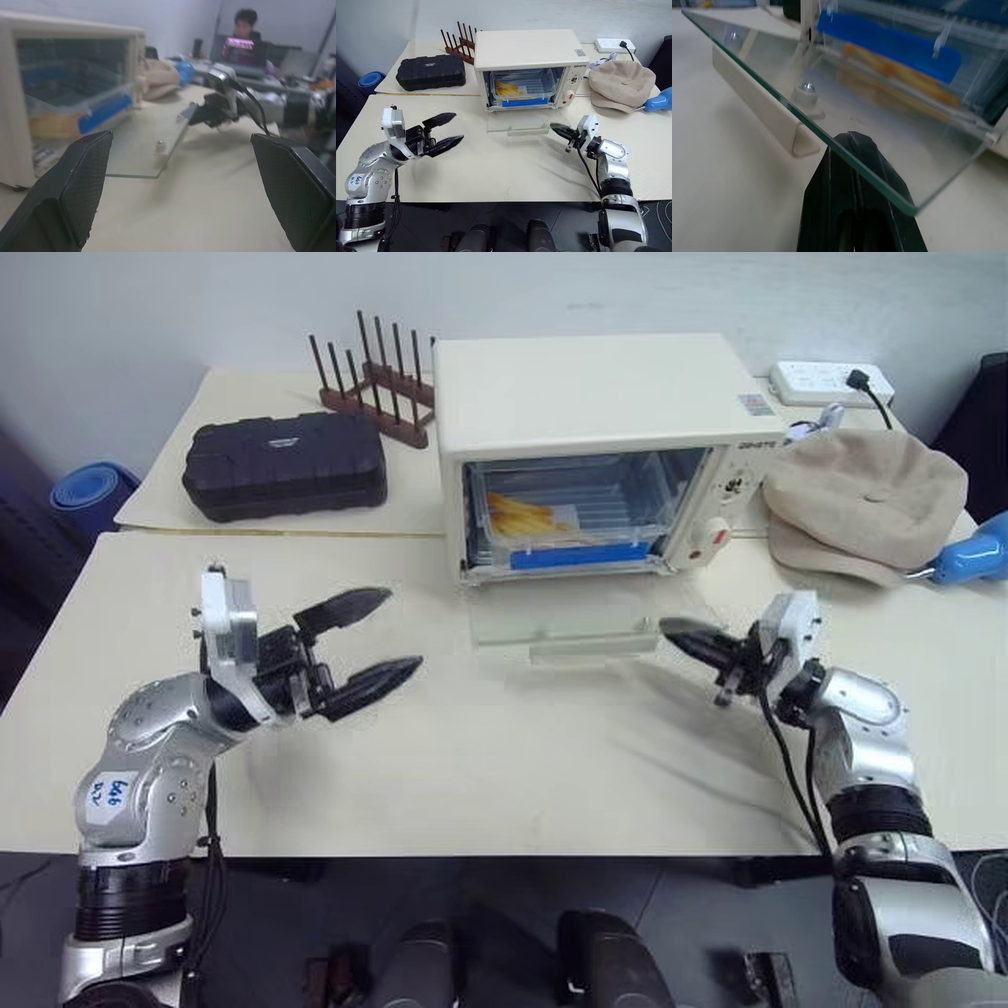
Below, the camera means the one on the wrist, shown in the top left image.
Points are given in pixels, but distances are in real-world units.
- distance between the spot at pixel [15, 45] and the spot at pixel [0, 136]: 9.7 cm.
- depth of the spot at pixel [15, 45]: 18.7 cm.
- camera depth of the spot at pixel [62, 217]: 5.7 cm.
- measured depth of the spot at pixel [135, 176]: 29.6 cm.
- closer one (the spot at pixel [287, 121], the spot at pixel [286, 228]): The spot at pixel [286, 228].
